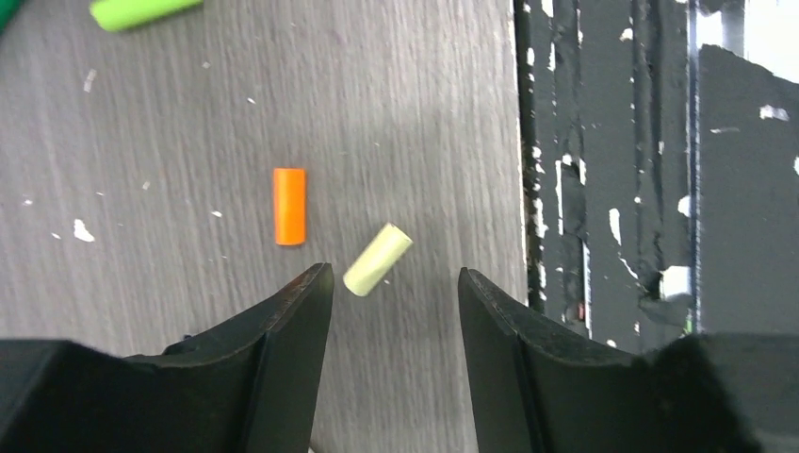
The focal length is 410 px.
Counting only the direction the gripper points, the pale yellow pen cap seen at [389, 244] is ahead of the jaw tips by 1.6 cm.
